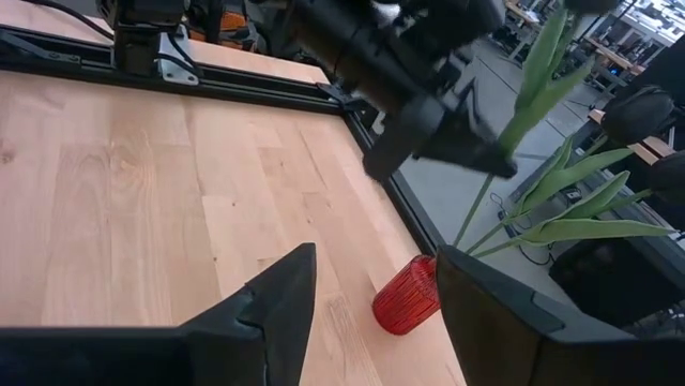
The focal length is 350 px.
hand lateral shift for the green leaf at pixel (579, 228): right by 17 cm
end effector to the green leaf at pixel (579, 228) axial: 14 cm
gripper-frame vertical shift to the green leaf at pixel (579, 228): down by 6 cm
